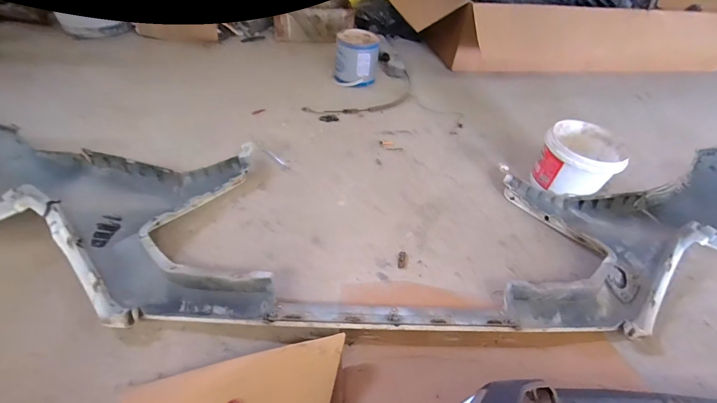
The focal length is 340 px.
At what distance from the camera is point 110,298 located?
59.8 cm

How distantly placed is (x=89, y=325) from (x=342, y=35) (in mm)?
1119

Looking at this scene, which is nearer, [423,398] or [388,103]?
[423,398]

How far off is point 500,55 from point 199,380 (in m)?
1.39

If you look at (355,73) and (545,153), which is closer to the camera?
(545,153)

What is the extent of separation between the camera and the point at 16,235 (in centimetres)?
76.1

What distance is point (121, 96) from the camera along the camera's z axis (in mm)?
1140

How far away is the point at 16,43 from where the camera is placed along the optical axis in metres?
1.33

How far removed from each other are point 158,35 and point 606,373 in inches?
73.81

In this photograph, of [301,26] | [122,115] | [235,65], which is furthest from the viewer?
[301,26]

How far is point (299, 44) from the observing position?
1555 millimetres

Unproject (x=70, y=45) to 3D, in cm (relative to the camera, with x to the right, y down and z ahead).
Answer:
(-115.9, -62.7, 137.3)

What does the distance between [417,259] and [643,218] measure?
0.61 metres

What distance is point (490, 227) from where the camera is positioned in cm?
82.5

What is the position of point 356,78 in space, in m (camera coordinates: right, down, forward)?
(-0.006, -0.448, 1.242)

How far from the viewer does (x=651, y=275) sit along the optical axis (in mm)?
712

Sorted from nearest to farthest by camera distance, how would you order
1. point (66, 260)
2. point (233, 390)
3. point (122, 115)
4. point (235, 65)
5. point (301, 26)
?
point (233, 390) < point (66, 260) < point (122, 115) < point (235, 65) < point (301, 26)

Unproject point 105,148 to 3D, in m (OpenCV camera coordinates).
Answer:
(-0.649, -0.135, 0.874)

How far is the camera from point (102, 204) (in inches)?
27.94

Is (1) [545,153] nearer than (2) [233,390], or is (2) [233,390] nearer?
(2) [233,390]

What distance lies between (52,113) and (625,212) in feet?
5.26

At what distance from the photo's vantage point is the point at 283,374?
0.51 metres

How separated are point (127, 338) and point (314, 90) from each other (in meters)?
0.92
